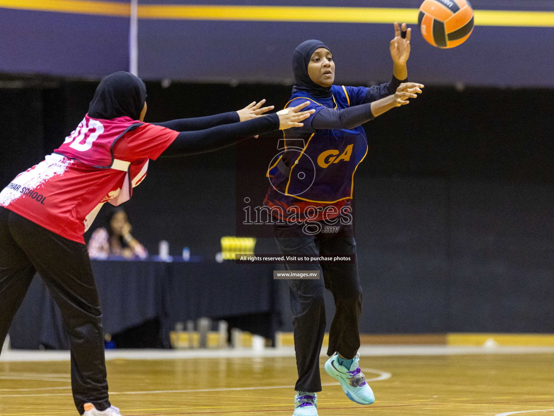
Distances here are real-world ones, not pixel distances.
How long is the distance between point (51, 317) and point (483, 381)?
6.82 metres

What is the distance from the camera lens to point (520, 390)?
31.7 ft

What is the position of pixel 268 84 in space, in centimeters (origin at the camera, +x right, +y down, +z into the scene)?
(-12, -179, 2152)

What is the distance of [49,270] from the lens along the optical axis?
5.87m

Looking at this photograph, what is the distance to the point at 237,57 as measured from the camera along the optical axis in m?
18.2

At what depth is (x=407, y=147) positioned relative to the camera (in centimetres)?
2206

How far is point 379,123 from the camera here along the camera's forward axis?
2206cm

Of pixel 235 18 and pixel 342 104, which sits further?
pixel 235 18

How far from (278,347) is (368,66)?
4124 millimetres

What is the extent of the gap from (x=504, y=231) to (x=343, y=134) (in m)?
14.7

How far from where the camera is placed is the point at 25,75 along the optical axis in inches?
713

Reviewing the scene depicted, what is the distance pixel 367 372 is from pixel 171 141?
7017 mm

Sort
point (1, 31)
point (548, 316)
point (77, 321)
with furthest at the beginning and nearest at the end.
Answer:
point (548, 316)
point (1, 31)
point (77, 321)

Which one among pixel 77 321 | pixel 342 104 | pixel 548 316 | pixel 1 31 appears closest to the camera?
pixel 77 321

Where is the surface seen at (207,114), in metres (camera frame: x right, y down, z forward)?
(-1.01, -1.36, 21.45)

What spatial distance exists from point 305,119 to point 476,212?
15.5 metres

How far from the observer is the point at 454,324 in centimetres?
2184

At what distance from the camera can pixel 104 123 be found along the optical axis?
5911mm

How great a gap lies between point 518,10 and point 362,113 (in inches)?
485

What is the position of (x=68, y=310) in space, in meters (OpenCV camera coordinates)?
(-0.83, 0.41, 5.86)

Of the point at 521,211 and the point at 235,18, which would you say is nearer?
the point at 235,18

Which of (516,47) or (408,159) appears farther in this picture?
(408,159)

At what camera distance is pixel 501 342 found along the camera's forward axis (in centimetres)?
2152
